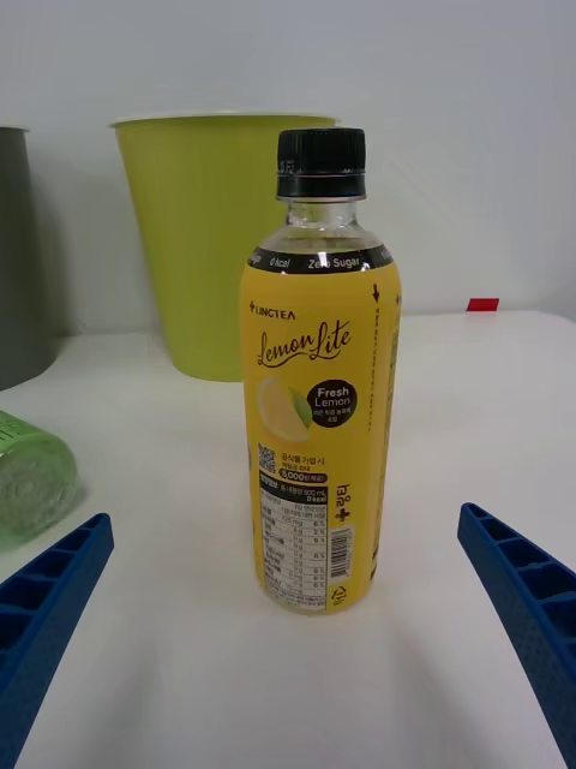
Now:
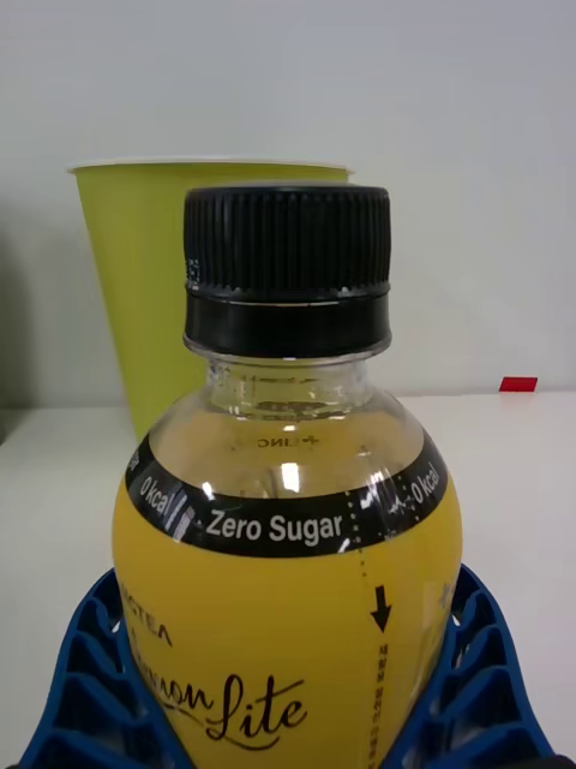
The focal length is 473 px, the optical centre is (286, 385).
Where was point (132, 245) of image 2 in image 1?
[167, 183]
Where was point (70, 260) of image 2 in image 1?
[100, 204]
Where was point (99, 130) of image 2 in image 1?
[121, 89]
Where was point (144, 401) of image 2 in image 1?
[176, 313]
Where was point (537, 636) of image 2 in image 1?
[471, 451]
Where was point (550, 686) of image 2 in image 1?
[475, 474]
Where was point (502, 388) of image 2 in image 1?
[469, 308]
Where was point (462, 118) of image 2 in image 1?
[429, 70]
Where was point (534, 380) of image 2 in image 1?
[496, 300]
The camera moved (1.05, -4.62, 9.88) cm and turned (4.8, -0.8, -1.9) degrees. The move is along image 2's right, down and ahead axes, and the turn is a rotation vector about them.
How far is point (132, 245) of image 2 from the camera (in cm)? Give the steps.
Same point in image 1: (167, 183)
Lens distortion: small
Corrected for the turn = (167, 183) rotated by (-4.8, 0.8, 1.9) degrees = (184, 225)
Shift in x = 184 - 132 = 52 px
Pixels from centre = 184 - 286 = -102 px
Depth = (focal length × move right - pixels from centre × move ahead) / shift = (473 × 1.05 - (-102) × 9.88) / 52 = (496.65 - (-1007.76)) / 52 = 1504.41 / 52 = 28.9 cm
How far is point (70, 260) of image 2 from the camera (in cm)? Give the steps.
Same point in image 1: (100, 204)
Lens distortion: small
Corrected for the turn = (100, 204) rotated by (-4.8, 0.8, 1.9) degrees = (118, 243)
Shift in x = 118 - 70 = 48 px
Pixels from centre = 118 - 286 = -168 px
Depth = (focal length × move right - pixels from centre × move ahead) / shift = (473 × 1.05 - (-168) × 9.88) / 48 = (496.65 - (-1659.84)) / 48 = 2156.49 / 48 = 44.9 cm
